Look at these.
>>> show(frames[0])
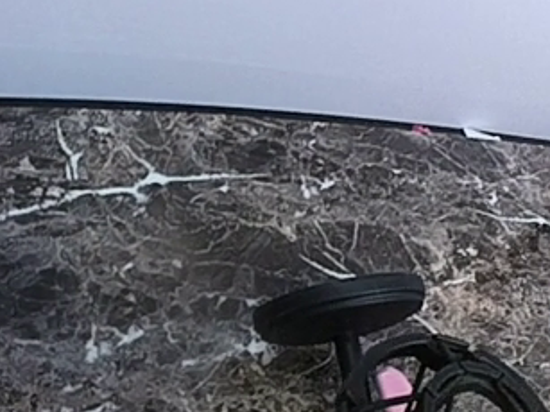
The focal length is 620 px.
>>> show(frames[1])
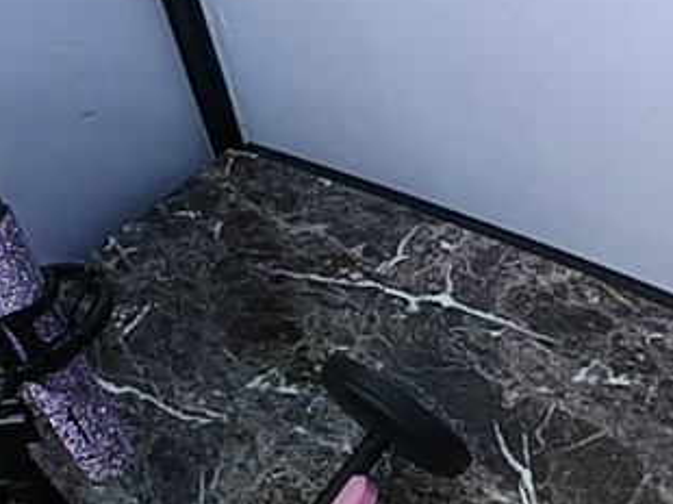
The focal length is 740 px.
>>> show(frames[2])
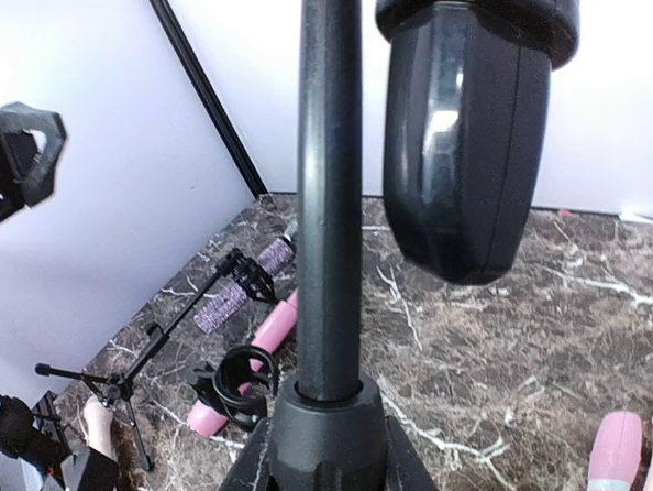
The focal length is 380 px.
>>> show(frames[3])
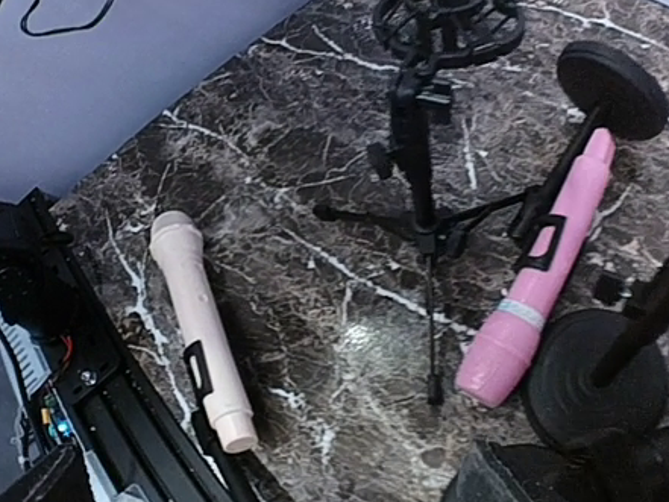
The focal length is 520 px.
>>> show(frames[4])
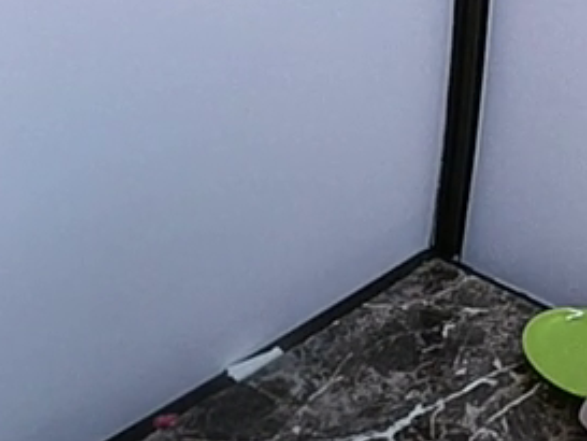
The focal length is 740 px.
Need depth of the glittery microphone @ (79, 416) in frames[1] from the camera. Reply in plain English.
The range from the camera to the glittery microphone @ (79, 416) in frames[1] is 0.391 m.

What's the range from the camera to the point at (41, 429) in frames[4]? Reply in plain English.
The z-distance from the camera to the point at (41, 429) in frames[4] is 0.563 m.

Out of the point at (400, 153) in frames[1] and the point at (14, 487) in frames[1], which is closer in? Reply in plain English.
The point at (400, 153) in frames[1] and the point at (14, 487) in frames[1] differ in depth, and the closer of them is the point at (14, 487) in frames[1].

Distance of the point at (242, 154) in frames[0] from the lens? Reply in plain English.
The point at (242, 154) in frames[0] sits 0.548 m from the camera.

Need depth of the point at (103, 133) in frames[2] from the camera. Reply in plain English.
The distance from the camera to the point at (103, 133) in frames[2] is 0.676 m.

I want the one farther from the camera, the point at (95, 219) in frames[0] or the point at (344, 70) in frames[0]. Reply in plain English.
Ranking the point at (95, 219) in frames[0] and the point at (344, 70) in frames[0] by depth, the farther comes out as the point at (344, 70) in frames[0].

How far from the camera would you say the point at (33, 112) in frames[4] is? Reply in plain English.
Along the camera's viewing axis, the point at (33, 112) in frames[4] is 0.478 m out.

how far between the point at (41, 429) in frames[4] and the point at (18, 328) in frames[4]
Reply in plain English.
The actual distance between the point at (41, 429) in frames[4] and the point at (18, 328) in frames[4] is close to 0.101 m.

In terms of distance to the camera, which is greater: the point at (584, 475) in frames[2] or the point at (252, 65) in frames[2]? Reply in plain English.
For the point at (584, 475) in frames[2] versus the point at (252, 65) in frames[2], the deeper object is the point at (252, 65) in frames[2].

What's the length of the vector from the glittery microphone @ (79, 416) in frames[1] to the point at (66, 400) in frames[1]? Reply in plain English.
Taking depth into account, the glittery microphone @ (79, 416) in frames[1] and the point at (66, 400) in frames[1] are 0.014 m apart.

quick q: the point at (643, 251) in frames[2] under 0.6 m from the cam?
yes

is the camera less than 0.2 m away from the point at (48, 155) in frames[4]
no

